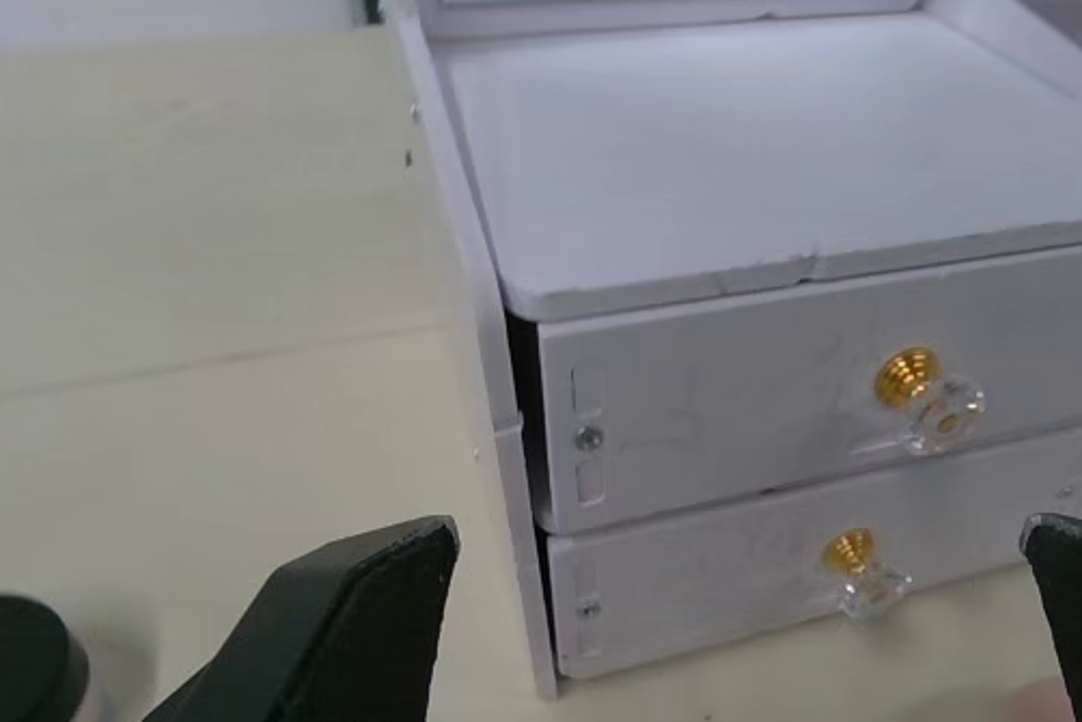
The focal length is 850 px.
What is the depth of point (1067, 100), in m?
0.22
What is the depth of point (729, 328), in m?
0.15
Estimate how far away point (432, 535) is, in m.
0.09
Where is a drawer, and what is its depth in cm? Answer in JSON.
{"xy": [654, 589], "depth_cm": 19.6}
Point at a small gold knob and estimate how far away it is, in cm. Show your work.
Pixel: (912, 369)
Edge pixels: (882, 401), (932, 351)
Size in pixels = sqrt((932 - 882)^2 + (401 - 351)^2) = 71 px
Actual size ≈ 1.4 cm
Distance = focal length * actual size / size in pixels = 850 * 1.4 / 71 = 16.8 cm
